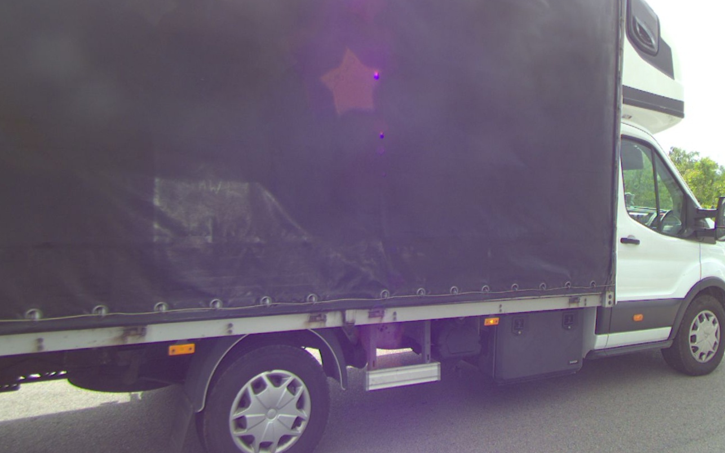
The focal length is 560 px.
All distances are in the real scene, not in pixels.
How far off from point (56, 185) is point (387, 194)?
5.12 feet

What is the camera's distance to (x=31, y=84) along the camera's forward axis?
2.23 meters

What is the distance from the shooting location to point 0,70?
2.16 meters

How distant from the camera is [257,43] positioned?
2.62 meters

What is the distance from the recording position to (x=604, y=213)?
163 inches

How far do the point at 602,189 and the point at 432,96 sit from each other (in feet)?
8.10

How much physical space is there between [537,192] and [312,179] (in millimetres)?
1517

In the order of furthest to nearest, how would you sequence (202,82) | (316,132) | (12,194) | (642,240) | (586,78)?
(642,240)
(586,78)
(316,132)
(202,82)
(12,194)

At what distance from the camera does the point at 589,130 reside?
4135 millimetres

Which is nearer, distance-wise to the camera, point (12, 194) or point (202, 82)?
point (12, 194)

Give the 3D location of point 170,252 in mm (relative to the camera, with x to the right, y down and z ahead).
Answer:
(-850, 108, 2519)

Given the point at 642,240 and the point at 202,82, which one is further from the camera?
the point at 642,240

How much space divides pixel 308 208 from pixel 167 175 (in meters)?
0.68

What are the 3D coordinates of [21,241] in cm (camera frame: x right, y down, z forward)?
(-133, 5, 224)

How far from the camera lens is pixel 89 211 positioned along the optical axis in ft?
7.63

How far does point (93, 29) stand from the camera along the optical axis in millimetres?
2302

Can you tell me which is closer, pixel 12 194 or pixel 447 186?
pixel 12 194

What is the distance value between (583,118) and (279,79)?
8.09 feet

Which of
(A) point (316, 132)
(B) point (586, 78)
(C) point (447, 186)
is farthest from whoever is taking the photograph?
(B) point (586, 78)

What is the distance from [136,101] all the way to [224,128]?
0.39 m

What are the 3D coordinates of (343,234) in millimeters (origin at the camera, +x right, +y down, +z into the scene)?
(-95, 40, 2898)

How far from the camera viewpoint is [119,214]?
242 cm

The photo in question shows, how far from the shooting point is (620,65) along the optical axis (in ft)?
13.5
